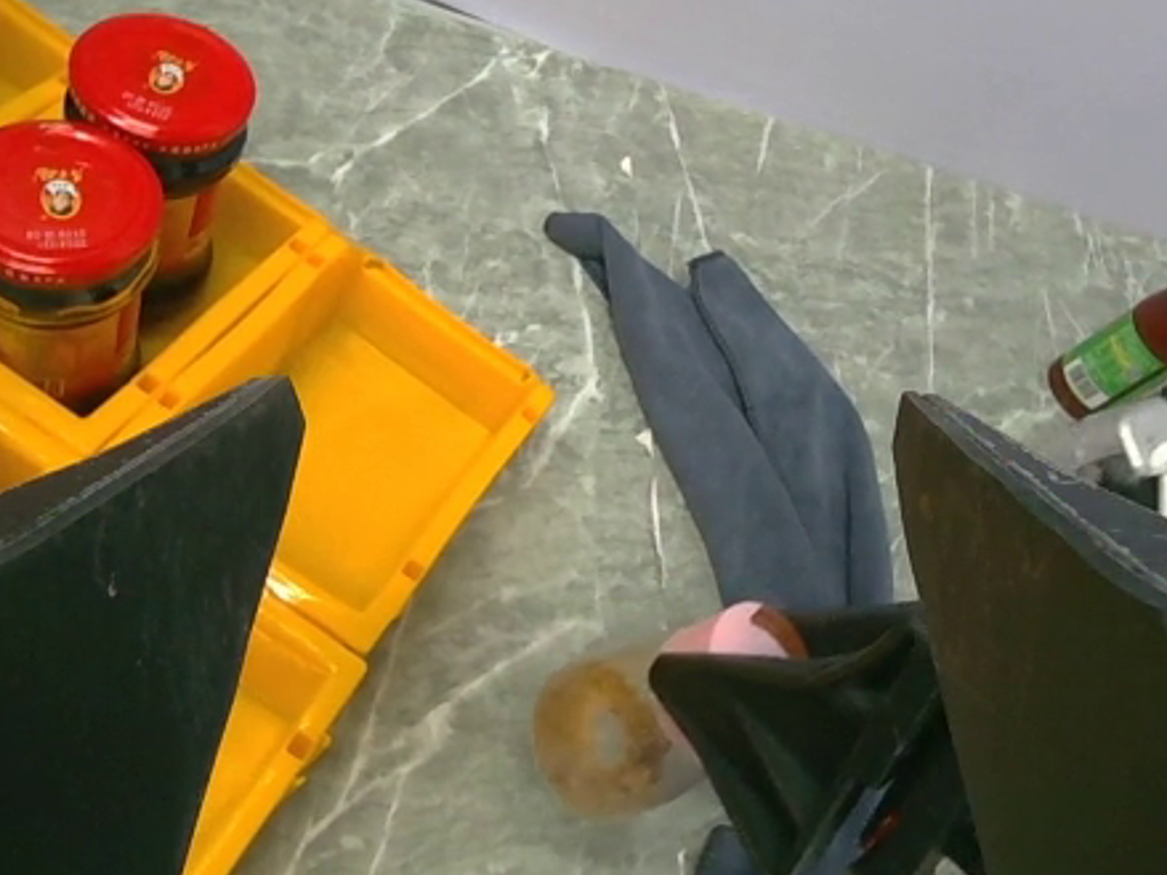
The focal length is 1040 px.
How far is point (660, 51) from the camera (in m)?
0.74
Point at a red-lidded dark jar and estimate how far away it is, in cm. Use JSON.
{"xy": [51, 206], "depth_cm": 34.0}
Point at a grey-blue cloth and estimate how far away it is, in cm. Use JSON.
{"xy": [761, 440], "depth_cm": 58.9}
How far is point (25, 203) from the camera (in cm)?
33.7
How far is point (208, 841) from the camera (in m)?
0.32
